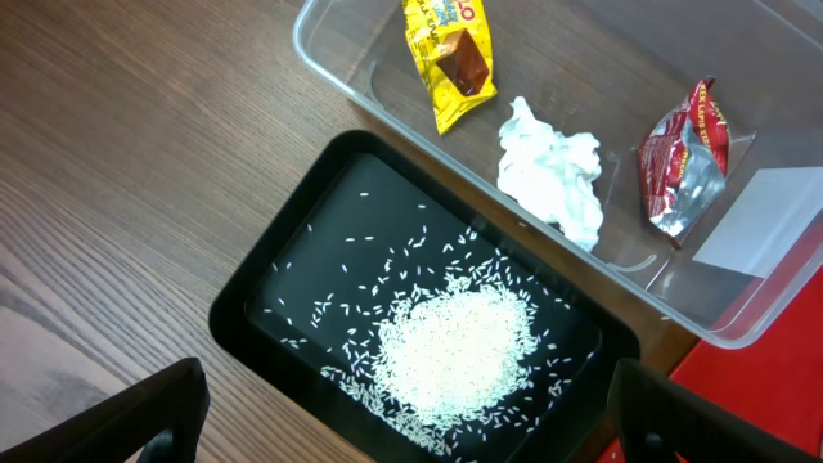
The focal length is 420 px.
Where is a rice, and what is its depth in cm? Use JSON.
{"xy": [458, 341], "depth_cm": 33.3}
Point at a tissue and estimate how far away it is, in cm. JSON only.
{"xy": [553, 174], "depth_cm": 29.3}
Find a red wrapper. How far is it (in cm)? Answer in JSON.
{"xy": [680, 162], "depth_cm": 27.8}
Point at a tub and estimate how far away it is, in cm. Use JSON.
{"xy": [373, 71], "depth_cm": 32.8}
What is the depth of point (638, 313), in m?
0.331
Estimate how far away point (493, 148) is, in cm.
32.9
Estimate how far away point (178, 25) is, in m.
0.331
